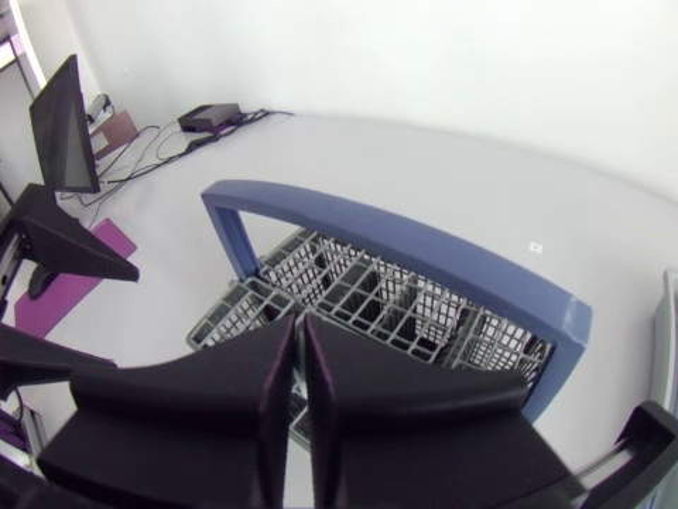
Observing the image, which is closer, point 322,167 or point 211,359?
point 211,359

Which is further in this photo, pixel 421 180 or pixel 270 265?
pixel 421 180

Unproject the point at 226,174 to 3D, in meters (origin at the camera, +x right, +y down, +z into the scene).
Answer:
(-0.244, -0.175, 0.658)

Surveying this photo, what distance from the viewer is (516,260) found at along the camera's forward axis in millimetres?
356

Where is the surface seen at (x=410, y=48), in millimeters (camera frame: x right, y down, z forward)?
(155, -407, 539)

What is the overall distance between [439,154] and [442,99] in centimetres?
13.7

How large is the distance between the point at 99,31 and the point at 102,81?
0.527 m

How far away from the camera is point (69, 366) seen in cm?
9.6

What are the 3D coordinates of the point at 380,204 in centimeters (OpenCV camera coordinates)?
(6.4, -7.5, 48.1)

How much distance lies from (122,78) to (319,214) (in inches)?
80.22

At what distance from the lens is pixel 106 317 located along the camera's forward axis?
1.321 ft

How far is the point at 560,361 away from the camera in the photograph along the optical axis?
0.294 ft

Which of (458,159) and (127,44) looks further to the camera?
(127,44)

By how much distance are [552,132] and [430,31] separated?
29.9 centimetres

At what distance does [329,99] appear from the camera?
0.754m

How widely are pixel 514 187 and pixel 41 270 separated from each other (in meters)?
0.957

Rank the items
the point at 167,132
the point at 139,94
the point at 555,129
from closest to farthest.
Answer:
the point at 555,129
the point at 167,132
the point at 139,94

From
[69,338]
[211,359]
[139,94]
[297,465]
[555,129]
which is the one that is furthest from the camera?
[139,94]

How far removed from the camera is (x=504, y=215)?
41.5 centimetres

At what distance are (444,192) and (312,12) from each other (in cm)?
51.6

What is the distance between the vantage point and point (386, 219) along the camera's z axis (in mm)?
114

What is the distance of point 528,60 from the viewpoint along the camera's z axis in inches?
16.34

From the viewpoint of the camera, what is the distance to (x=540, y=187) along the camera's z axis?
443 mm
